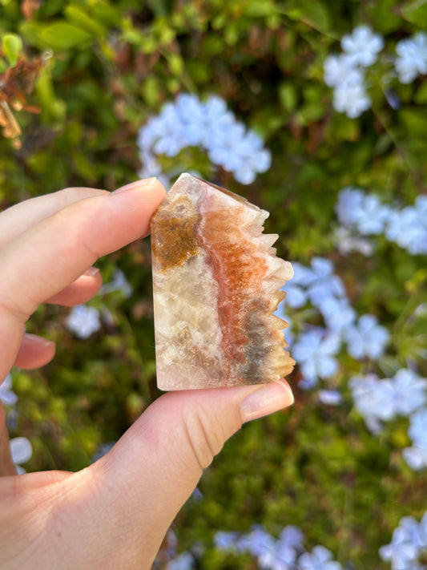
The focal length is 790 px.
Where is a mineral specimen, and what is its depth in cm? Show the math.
Location: (215, 291)
Endpoints: (199, 179), (228, 384)
Size in pixels = sqrt((228 - 199)^2 + (384 - 179)^2) = 207 px
Physical size ≈ 5.4 cm
Depth = focal length * physical size / size in pixels = 790 * 5.4 / 207 = 20.6 cm
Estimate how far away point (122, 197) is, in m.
0.207
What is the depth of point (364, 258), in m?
0.303
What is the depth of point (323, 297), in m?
0.272
